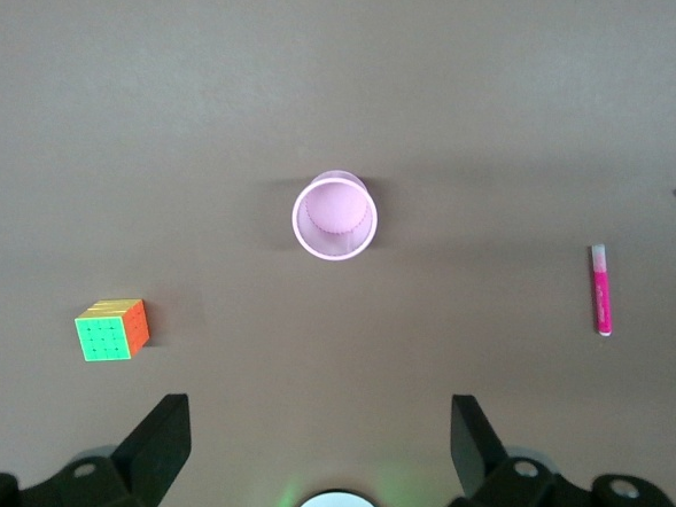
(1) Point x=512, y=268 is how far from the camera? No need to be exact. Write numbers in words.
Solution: five hundred eighty-four millimetres
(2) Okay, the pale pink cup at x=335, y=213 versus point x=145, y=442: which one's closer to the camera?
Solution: point x=145, y=442
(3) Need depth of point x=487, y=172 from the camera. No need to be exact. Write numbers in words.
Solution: five hundred fifty millimetres
